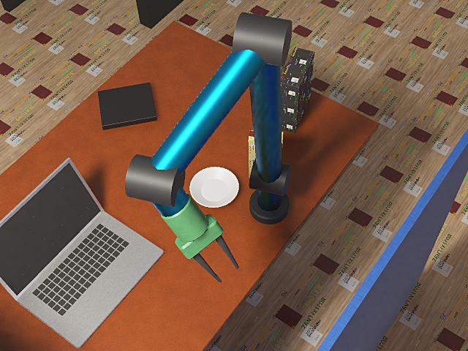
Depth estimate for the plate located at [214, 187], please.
approx. 1.94 m
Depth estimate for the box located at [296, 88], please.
approx. 1.89 m
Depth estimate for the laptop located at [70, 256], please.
approx. 1.81 m
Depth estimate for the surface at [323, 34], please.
approx. 3.43 m
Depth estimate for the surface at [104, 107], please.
approx. 2.11 m
